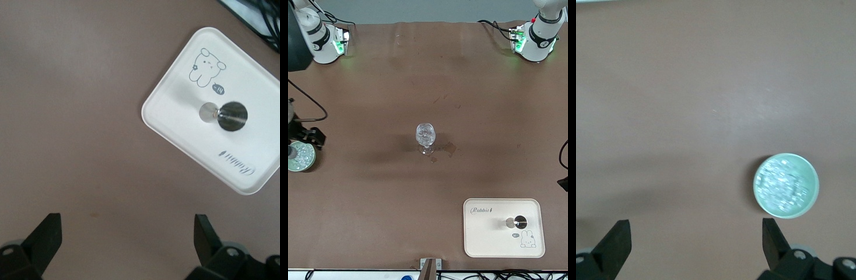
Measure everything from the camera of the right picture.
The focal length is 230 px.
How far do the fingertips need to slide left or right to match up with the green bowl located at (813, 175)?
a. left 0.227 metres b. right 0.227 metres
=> b. right 0.227 metres
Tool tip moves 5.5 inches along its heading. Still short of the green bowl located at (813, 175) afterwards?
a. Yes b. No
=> a. Yes
